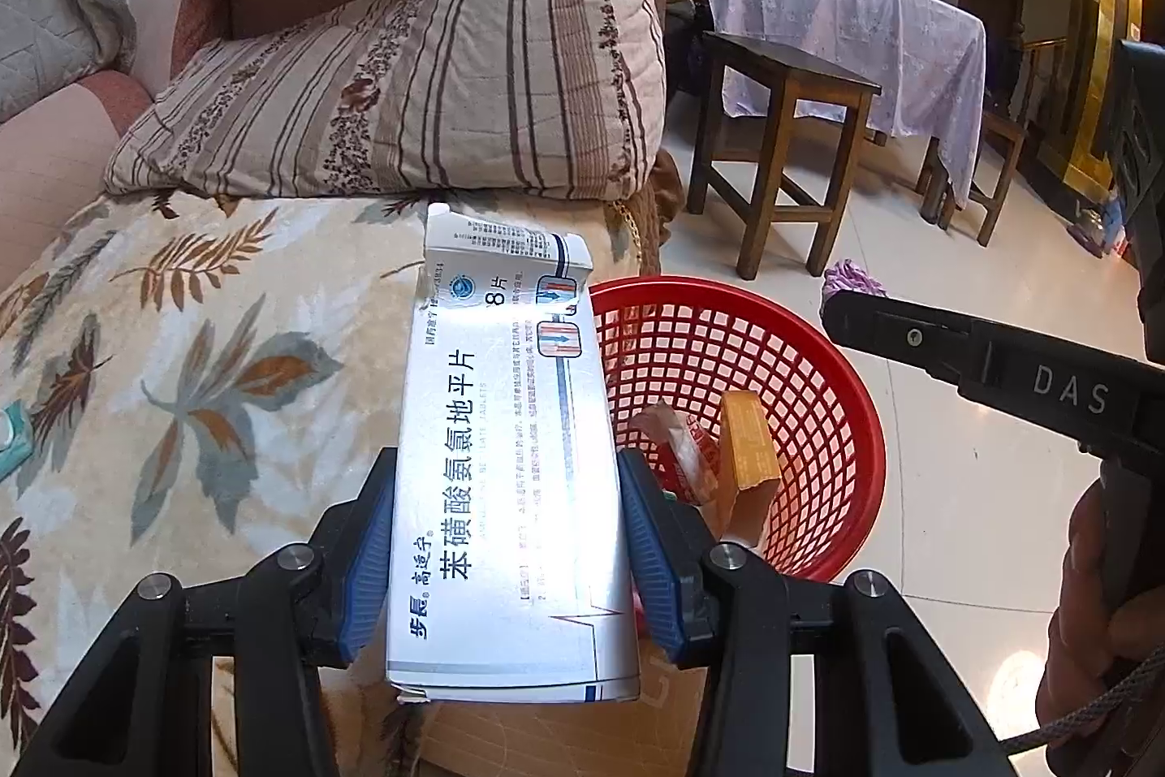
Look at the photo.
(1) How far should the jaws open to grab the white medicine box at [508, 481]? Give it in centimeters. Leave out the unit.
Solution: 5.0
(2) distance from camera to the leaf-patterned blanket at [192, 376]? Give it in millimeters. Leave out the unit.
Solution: 276
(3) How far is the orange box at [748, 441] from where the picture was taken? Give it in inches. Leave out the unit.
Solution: 10.1
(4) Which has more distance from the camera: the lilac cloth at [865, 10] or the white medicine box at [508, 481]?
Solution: lilac cloth
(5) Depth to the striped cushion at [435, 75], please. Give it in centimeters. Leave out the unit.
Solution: 40.2
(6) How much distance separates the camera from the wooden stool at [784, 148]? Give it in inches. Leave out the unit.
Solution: 32.5
